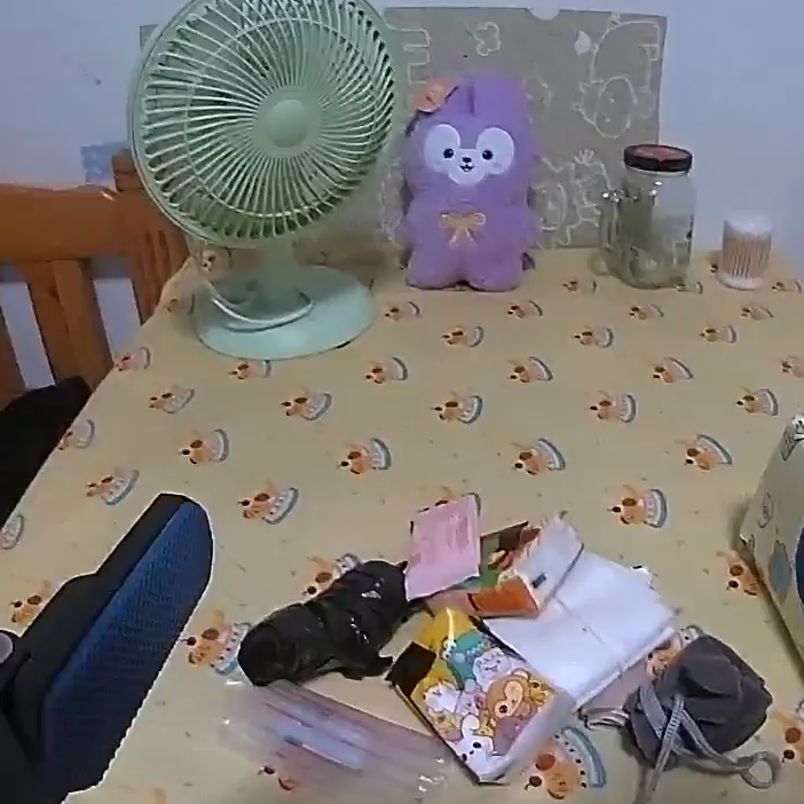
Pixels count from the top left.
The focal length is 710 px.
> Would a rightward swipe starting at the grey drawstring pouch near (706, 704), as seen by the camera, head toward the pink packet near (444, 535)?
no
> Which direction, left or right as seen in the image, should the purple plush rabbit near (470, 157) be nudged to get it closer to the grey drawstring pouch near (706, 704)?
right
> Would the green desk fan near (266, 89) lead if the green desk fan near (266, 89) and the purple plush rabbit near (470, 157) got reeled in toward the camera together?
yes
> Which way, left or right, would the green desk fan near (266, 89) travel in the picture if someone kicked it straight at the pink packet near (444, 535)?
right
